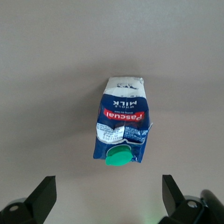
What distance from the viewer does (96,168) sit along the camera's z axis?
47.9cm

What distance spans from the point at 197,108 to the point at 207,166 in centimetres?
17.4

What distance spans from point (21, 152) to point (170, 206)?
0.439m

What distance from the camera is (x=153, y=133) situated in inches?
17.11

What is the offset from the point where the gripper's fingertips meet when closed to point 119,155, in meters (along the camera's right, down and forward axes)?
(0.012, -0.006, 0.063)

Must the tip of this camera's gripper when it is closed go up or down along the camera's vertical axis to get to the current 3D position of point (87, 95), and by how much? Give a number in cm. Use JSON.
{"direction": "up", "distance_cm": 9.7}

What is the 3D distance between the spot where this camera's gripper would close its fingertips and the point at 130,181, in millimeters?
356

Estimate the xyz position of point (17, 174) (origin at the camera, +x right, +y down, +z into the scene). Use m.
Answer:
(-0.253, 0.168, 0.495)

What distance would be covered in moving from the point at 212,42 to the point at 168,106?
0.518 feet

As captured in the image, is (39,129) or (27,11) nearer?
(27,11)

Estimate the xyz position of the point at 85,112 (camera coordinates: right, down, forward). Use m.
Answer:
(-0.062, 0.001, 0.422)

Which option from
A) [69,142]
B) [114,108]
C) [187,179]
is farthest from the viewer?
[187,179]

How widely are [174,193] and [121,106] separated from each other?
16.3cm

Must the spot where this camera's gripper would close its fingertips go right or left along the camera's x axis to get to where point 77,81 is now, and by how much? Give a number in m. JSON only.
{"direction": "left", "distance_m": 0.072}

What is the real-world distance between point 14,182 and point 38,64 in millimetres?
336

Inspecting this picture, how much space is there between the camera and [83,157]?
0.468m

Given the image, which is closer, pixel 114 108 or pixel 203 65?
pixel 114 108

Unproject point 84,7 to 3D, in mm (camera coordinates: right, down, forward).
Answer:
(-52, -198, 343)

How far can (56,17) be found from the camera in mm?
352

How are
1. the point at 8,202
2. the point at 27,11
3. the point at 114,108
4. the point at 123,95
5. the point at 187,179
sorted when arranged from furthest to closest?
the point at 8,202, the point at 187,179, the point at 27,11, the point at 123,95, the point at 114,108

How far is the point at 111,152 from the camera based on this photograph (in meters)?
0.227

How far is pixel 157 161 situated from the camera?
464 millimetres

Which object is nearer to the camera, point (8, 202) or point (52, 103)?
point (52, 103)

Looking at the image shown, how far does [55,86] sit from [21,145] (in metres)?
0.185

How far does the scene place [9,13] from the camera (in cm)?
35.3

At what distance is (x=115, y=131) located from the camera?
0.691 feet

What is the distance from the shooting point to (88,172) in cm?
48.5
